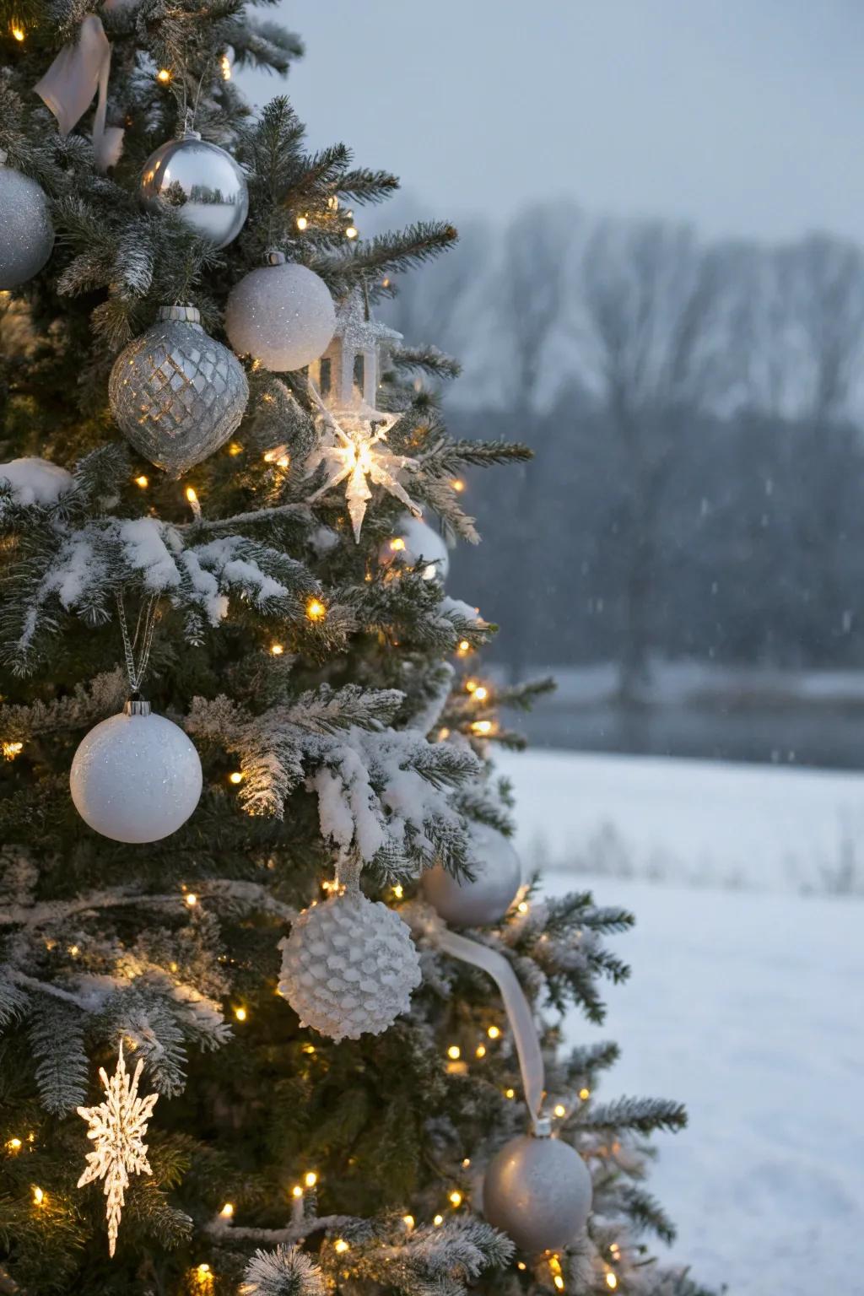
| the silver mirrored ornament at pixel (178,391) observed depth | 878 millimeters |
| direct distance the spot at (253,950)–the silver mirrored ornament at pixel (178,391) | 374 millimeters |
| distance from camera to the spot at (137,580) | 878 millimeters |
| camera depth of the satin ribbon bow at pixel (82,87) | 981 millimeters |
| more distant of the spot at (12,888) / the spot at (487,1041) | The spot at (487,1041) |
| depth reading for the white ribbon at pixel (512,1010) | 1181 millimeters |
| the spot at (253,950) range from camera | 1039 millimeters |
